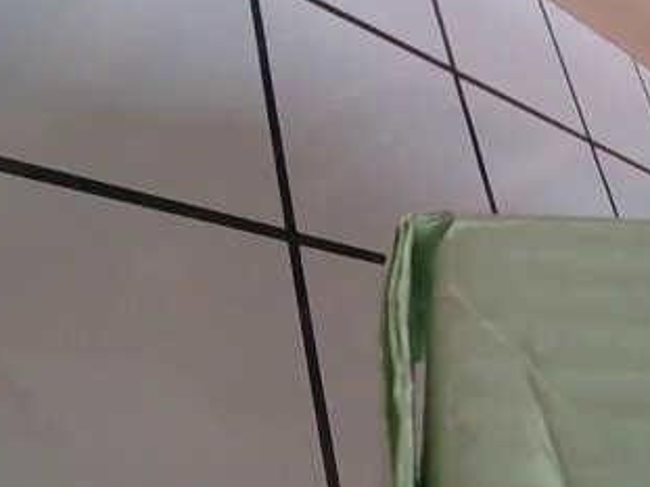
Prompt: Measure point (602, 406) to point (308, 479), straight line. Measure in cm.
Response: It comes to 14.1cm.

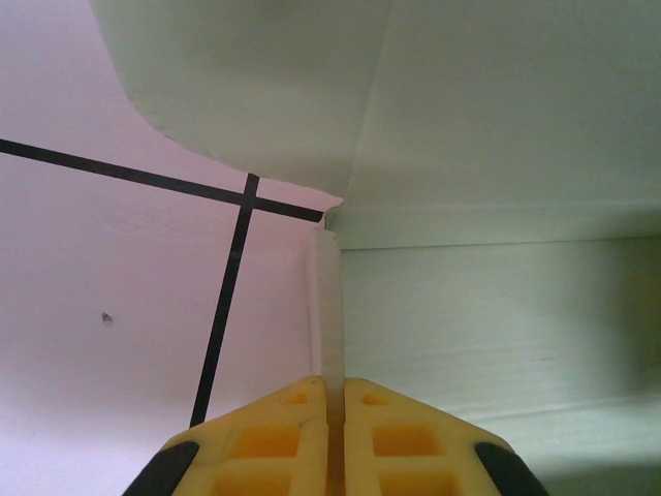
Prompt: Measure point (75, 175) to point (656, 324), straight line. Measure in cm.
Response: It comes to 20.2cm.

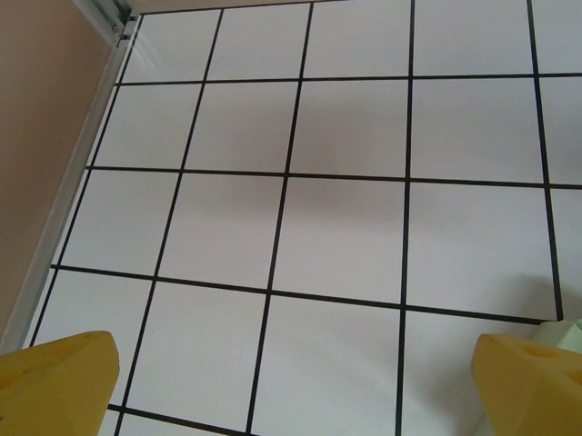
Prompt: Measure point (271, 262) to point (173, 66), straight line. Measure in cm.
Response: It comes to 24.3cm.

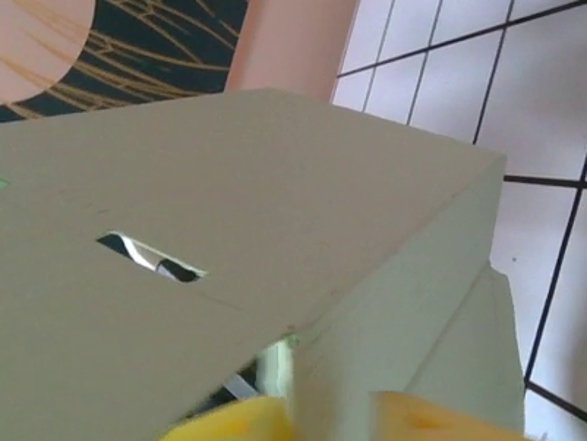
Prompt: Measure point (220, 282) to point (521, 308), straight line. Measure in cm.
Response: It comes to 24.0cm.

